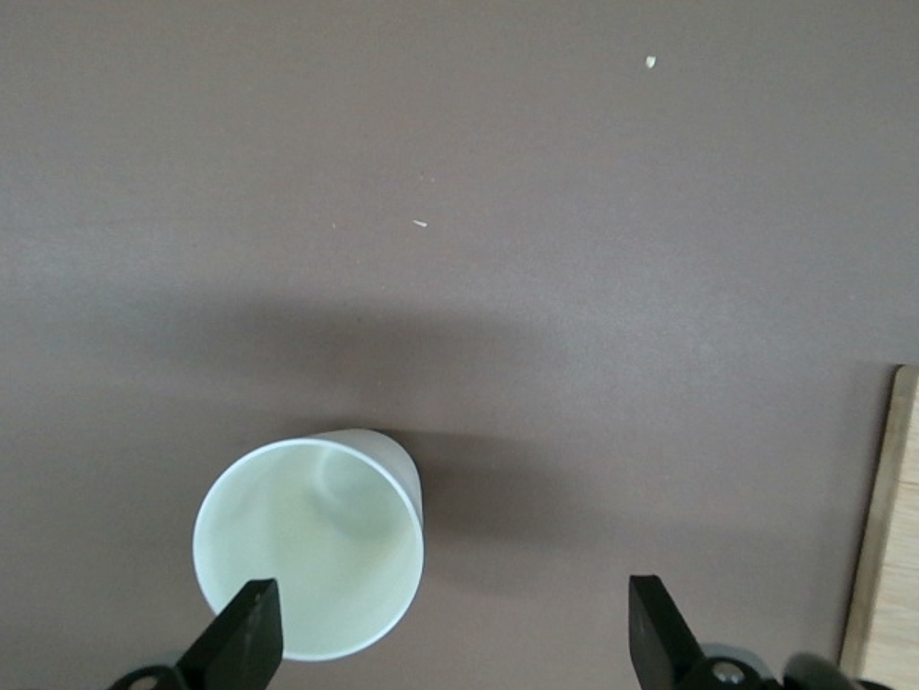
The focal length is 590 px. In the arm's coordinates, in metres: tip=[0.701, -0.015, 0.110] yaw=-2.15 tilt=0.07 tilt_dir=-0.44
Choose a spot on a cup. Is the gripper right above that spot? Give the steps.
Cup: pixel (312, 545)
Spot straight below the gripper: (469, 487)
Offset right in the image ≈ -0.066 m
Offset up in the image ≈ -0.018 m
Image right, in the arm's axes = (cos(yaw), sin(yaw)) = (cos(-2.15), sin(-2.15)) = (-0.547, -0.837)
Image up, in the arm's axes = (-sin(yaw), cos(yaw)) = (0.837, -0.547)
Move = offset right × image right + offset up × image up = -0.066 × (-0.547, -0.837) + (-0.018) × (0.837, -0.547) = (0.021, 0.065) m
New position = tip + move = (0.701, -0.015) + (0.021, 0.065) = (0.722, 0.050) m
Distance to move = √(0.021² + 0.065²) = 0.068 m
Lined up (within 0.02 m)? 0.068 ≥ 0.02, so no
